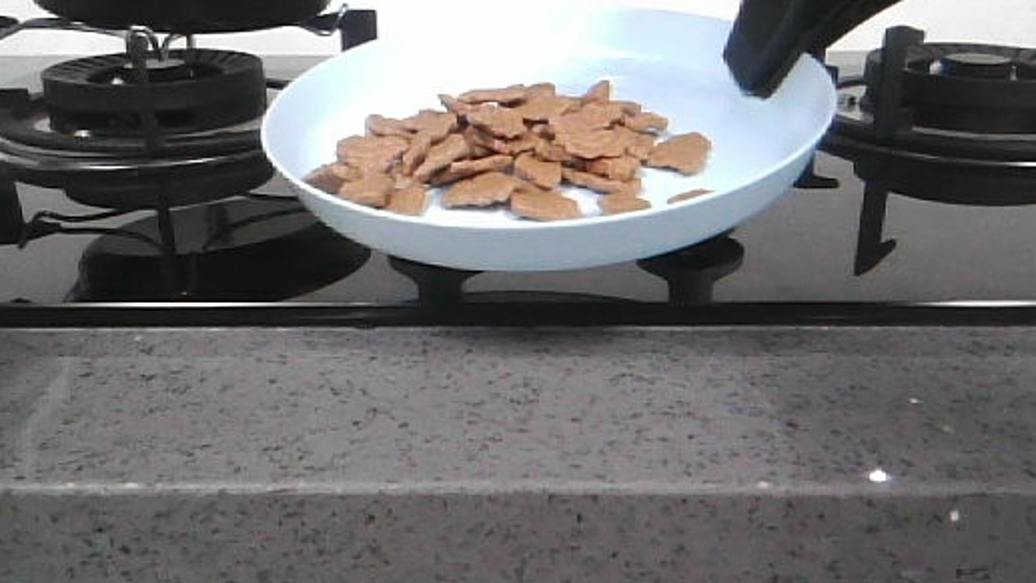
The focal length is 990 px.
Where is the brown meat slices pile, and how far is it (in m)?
(572, 151), 0.300 m
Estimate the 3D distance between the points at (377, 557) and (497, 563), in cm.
2.9
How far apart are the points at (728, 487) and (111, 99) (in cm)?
38.0
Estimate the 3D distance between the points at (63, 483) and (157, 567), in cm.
3.0
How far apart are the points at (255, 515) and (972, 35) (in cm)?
72.5
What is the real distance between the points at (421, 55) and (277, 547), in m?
0.223
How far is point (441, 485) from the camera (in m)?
0.234
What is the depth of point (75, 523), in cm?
23.8
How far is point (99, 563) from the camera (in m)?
0.243
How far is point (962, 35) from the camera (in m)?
0.772
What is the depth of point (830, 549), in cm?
23.7
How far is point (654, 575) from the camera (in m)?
0.241
